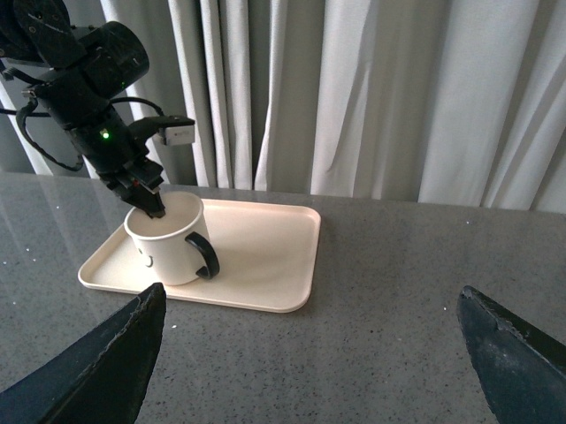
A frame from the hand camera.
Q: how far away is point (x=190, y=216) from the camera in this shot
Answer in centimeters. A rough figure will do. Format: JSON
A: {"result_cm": 46}
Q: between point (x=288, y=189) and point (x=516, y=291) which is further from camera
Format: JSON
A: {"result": "point (x=288, y=189)"}
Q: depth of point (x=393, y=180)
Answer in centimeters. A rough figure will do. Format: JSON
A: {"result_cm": 61}
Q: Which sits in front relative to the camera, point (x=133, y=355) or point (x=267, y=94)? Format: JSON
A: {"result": "point (x=133, y=355)"}
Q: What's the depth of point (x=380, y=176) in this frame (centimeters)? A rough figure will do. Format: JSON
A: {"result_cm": 60}
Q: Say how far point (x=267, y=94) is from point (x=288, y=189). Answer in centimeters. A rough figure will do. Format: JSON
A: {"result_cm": 18}
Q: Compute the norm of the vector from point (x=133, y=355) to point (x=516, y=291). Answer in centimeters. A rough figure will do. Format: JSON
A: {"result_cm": 48}
